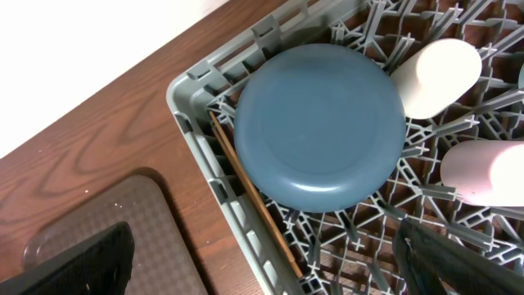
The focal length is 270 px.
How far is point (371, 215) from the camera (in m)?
0.346
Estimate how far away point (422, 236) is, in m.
0.077
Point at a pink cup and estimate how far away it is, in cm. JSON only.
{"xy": [483, 163], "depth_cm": 25.0}
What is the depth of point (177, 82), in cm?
32.9
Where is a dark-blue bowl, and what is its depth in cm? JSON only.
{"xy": [321, 123], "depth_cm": 27.2}
